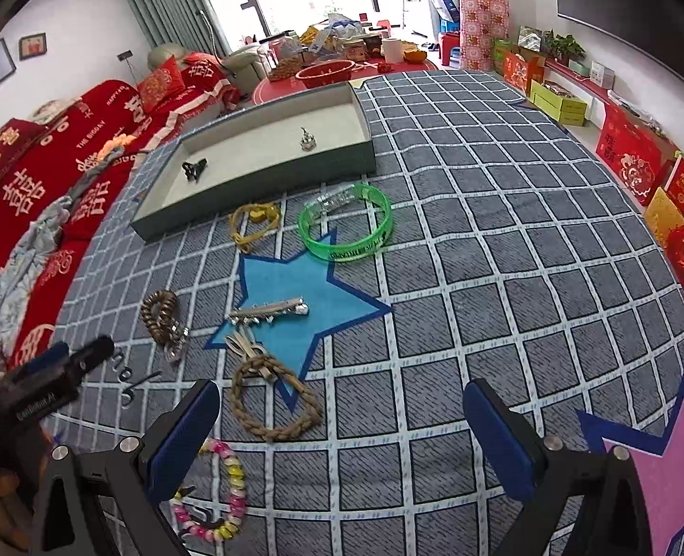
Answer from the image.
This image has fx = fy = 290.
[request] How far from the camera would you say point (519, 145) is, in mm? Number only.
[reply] 257
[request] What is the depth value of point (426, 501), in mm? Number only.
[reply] 112
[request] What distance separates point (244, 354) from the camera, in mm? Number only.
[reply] 184
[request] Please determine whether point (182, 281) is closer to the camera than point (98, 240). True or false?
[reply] True.
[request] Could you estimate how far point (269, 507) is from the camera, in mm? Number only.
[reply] 123
